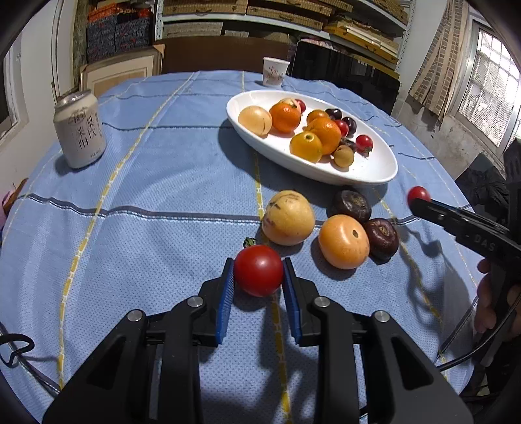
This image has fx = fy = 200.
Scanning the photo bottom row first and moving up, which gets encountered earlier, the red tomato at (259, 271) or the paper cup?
The red tomato.
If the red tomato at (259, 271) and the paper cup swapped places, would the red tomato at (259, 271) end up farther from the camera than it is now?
Yes.
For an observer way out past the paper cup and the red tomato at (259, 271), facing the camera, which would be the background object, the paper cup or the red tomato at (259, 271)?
The red tomato.
